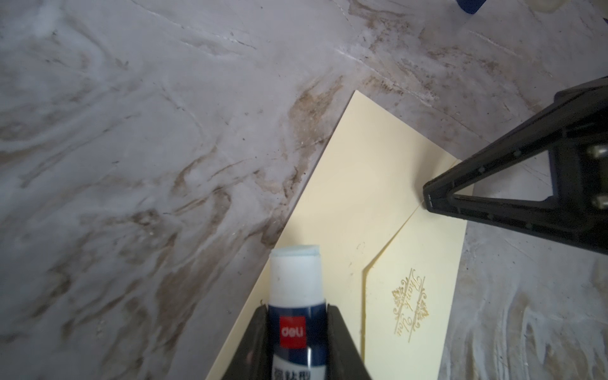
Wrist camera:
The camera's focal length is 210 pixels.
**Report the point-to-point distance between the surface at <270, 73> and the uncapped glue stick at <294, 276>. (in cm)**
12.5 cm

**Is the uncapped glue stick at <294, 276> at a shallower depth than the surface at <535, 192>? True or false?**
true

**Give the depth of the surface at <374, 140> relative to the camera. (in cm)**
14.9 cm

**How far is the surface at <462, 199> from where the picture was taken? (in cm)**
12.8 cm

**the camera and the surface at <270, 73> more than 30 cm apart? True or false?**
false

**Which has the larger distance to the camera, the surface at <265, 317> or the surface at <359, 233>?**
the surface at <359, 233>

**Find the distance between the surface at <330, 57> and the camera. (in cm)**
16.1 cm

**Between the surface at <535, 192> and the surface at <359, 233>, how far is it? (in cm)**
16.6 cm

